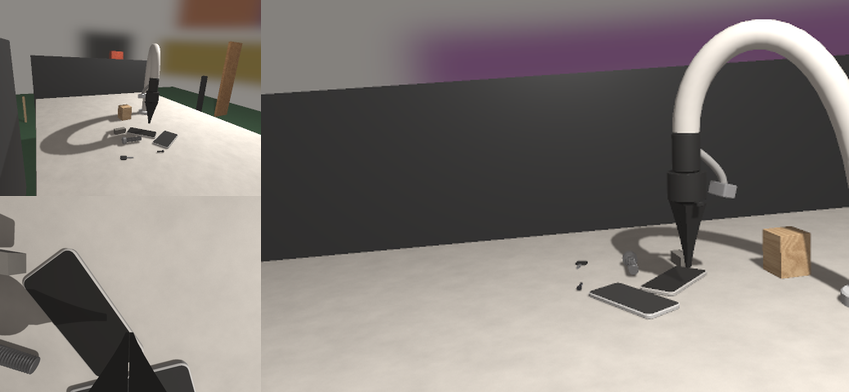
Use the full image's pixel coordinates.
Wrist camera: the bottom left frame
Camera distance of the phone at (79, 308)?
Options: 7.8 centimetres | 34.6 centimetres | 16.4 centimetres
16.4 centimetres
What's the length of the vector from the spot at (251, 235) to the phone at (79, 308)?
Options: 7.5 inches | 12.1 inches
7.5 inches
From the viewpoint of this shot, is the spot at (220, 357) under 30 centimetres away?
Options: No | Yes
Yes
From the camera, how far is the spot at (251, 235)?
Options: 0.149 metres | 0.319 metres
0.149 metres
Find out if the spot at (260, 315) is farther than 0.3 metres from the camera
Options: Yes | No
No
